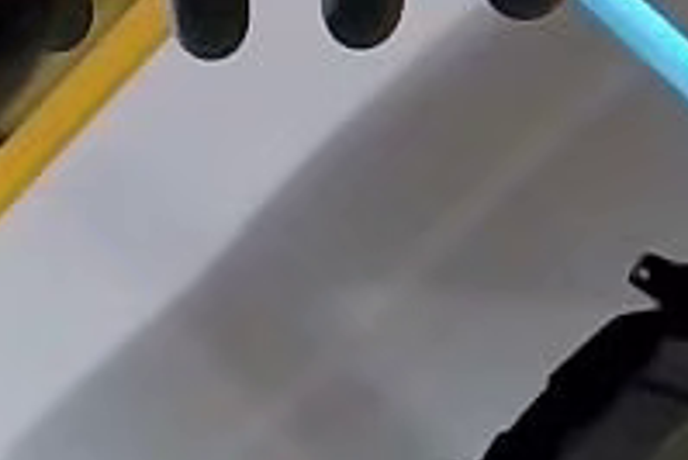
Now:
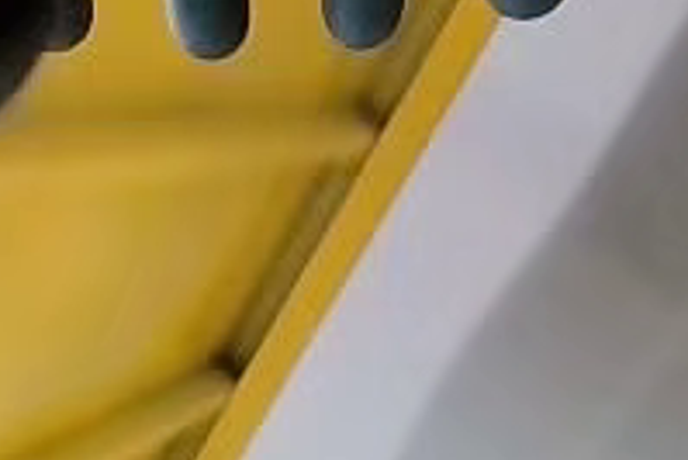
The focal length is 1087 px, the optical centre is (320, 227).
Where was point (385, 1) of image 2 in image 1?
on the gripper
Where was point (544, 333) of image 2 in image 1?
[141, 409]
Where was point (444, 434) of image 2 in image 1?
out of view
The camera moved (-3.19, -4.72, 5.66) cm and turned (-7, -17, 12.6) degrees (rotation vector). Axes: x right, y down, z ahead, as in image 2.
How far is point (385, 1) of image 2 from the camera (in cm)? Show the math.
In image 1: it moves with the camera, so can't triangulate
Estimated depth ≈ 19.5 cm
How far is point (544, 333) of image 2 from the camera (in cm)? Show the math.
In image 1: (141, 409)
Lens distortion: small
Corrected for the turn = (141, 409) rotated by (7, 17, -12.6) degrees = (493, 273)
Parallax in y = 273 − 333 = -60 px
Pixels from centre = 273 − 227 = 46 px
Depth = (focal length × move down − pixels from centre × move ahead) / parallax = (1087 × (-4.72) − 46 × 5.66) / (-60) = (-5130.64 − 260.36) / (-60) = -5391 / (-60) = 89.8 cm
